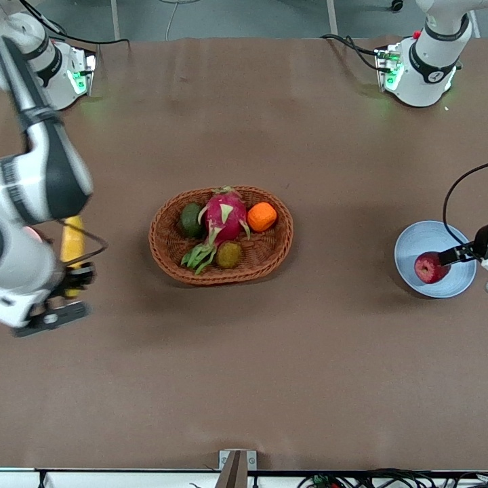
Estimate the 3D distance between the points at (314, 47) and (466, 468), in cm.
118.0
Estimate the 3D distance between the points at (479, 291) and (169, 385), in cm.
77.4
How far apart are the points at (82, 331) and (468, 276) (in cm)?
94.0
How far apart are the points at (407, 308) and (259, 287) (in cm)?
35.7
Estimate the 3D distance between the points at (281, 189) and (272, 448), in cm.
63.0
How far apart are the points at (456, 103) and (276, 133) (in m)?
0.525
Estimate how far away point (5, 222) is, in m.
0.545
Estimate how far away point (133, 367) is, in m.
1.041
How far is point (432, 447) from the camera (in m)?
0.967
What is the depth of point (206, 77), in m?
1.310
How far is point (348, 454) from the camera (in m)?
0.964
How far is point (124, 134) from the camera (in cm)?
126.1
